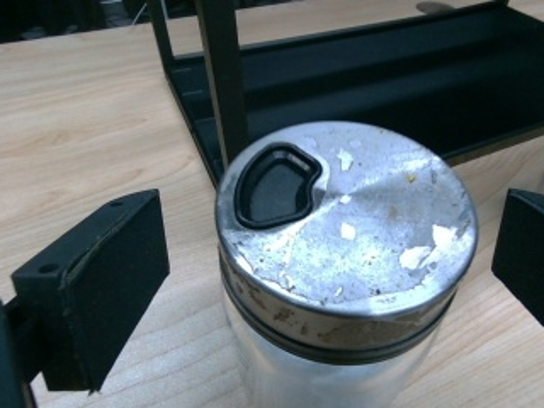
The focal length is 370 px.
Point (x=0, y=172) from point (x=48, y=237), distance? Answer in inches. 2.8 inches.
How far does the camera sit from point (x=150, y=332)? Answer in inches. 6.1 inches.
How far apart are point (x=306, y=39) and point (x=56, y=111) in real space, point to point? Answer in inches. 8.6 inches.
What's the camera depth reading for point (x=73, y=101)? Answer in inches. 11.3 inches.
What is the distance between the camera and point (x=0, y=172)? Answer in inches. 9.1 inches.
